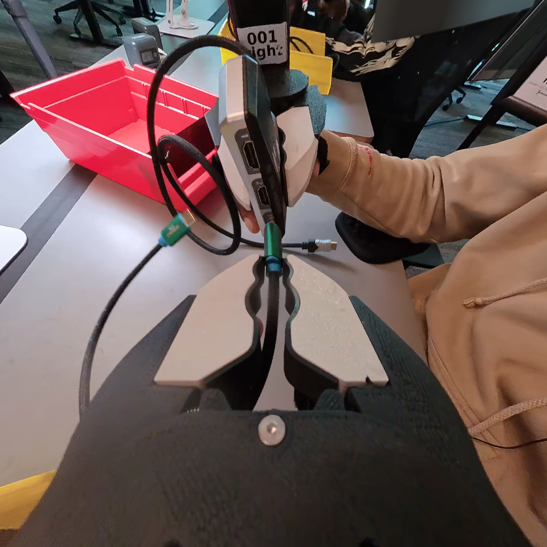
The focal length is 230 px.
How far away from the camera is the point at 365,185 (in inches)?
12.92

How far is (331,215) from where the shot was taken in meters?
0.44

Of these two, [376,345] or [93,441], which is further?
[376,345]

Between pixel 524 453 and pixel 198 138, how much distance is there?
62.6 cm

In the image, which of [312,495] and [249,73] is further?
[249,73]

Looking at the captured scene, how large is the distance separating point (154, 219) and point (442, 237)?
0.48 m

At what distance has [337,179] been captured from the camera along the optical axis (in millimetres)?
315

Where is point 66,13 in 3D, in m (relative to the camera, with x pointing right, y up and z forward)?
(-2.355, 2.962, 2.615)

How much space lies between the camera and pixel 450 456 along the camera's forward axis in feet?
0.16

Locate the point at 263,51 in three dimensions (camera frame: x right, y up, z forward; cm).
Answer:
(-0.9, 19.0, 19.6)

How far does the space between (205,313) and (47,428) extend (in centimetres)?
28.6

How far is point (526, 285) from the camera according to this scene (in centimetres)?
26.8

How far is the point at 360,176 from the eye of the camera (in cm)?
31.9

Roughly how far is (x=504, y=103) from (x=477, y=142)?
253.0 cm

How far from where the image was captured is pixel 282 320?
321 mm

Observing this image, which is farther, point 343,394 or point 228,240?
point 228,240

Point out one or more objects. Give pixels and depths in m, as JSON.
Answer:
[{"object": "table", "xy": [89, 281], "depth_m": 0.315}, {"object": "silver plug", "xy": [322, 245], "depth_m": 0.367}, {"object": "green plug", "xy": [271, 240], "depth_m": 0.131}]

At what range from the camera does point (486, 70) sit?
0.58 meters
